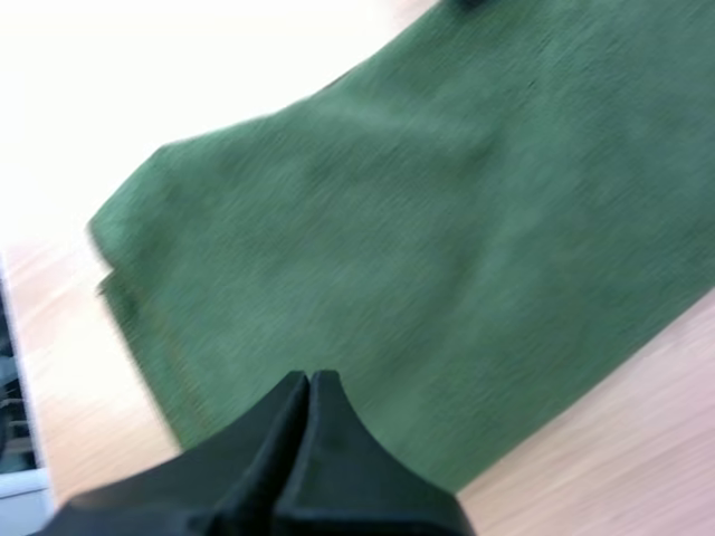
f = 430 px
**Question:** Looking from the camera, how much further away is the spot at (x=104, y=365) than the spot at (x=608, y=428), in cm?
**Answer:** The spot at (x=104, y=365) is farther by 4.5 cm.

**Question:** What is the depth value of the spot at (x=464, y=404), in cm?
**Answer:** Approximately 17.5 cm.

**Question:** Work out how far the spot at (x=473, y=357) is from the camera's viewpoint. Measure in cm.
**Answer:** 17.9 cm from the camera.

**Question:** please estimate depth for the spot at (x=585, y=481)
Measure in cm.
**Answer:** It's about 16.7 cm away.

**Question:** Which one is more in the foreground, the spot at (x=480, y=91) or the spot at (x=665, y=474)?
**Answer:** The closer one is the spot at (x=665, y=474).

**Question:** Between the spot at (x=665, y=474) and the spot at (x=473, y=357), what's the distance, in cm?
**Answer:** I get 8.2 cm.

